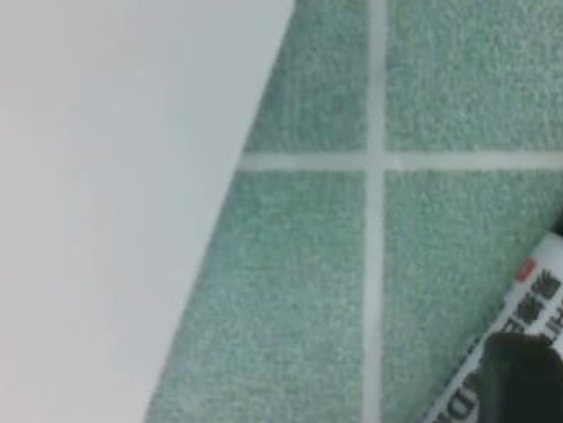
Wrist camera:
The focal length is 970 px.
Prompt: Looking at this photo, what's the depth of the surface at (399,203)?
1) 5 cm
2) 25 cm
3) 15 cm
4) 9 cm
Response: 3)

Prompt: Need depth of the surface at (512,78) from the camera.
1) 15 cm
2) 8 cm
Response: 1)

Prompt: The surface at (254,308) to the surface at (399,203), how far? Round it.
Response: 3 cm

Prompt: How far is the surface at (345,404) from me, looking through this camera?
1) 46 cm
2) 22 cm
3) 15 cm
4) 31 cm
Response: 3)

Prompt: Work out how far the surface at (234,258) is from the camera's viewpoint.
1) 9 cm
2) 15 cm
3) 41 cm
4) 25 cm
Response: 2)

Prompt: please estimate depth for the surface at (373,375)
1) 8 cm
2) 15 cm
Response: 2)

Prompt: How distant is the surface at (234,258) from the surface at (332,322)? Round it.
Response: 2 cm

